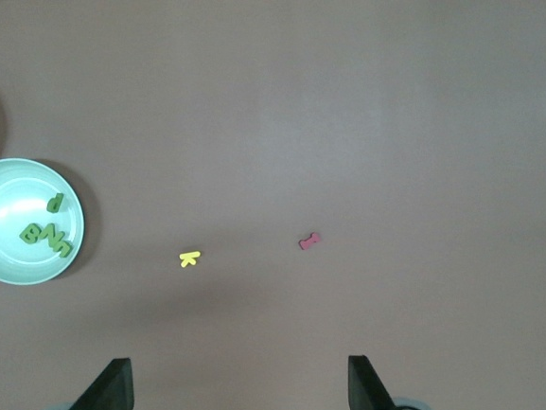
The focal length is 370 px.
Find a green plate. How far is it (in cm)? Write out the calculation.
Position in the image: (5, 198)
Endpoints: (22, 159), (22, 284)
Apparent size = 284 − 159 = 125 px
Real size ≈ 19.7 cm
Depth = focal length × real size / apparent size = 370 × 19.7 / 125 = 58.3 cm
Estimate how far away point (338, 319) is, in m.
0.631
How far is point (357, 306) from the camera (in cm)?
62.9
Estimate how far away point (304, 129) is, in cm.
59.2
